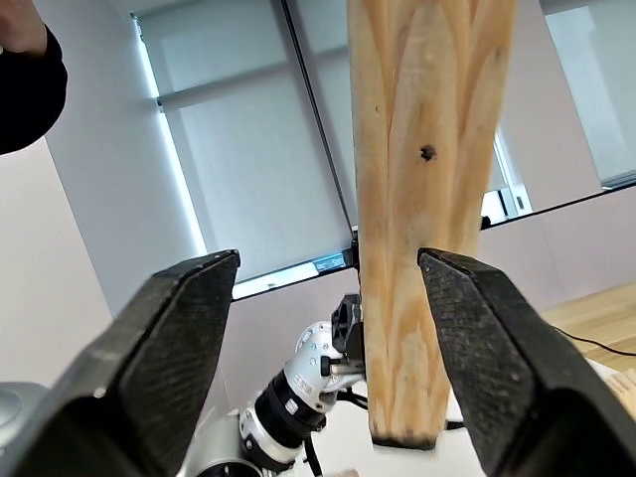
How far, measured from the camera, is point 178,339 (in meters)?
0.064

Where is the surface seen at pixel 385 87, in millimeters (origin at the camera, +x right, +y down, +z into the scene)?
(21, -55, 104)

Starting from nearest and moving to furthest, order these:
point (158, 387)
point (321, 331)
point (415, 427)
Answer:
point (158, 387) < point (415, 427) < point (321, 331)

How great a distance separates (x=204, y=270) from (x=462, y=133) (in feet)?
0.318

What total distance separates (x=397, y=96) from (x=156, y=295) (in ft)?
0.315

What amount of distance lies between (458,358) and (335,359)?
0.624ft

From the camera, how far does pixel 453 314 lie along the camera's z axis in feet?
0.247

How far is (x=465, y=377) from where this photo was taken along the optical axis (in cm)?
7.1

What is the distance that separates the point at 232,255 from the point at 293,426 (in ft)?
0.826

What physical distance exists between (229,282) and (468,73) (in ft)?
0.344

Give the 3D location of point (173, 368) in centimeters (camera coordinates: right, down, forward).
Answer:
(-3.1, 2.5, 6.2)

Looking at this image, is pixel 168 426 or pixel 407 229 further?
pixel 407 229

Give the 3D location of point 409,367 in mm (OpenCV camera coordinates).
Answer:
(42, 58, 147)

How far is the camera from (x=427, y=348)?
0.459ft

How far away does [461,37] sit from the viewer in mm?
99

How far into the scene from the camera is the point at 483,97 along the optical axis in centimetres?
10.5

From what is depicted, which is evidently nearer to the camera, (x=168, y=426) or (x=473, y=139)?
(x=168, y=426)

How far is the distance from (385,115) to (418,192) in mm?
30

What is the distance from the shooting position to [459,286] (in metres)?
0.072

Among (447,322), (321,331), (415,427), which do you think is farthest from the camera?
(321,331)

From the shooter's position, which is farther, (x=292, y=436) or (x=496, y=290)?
(x=292, y=436)

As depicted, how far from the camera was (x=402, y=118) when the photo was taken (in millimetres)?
106

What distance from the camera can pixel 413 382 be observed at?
5.91 inches
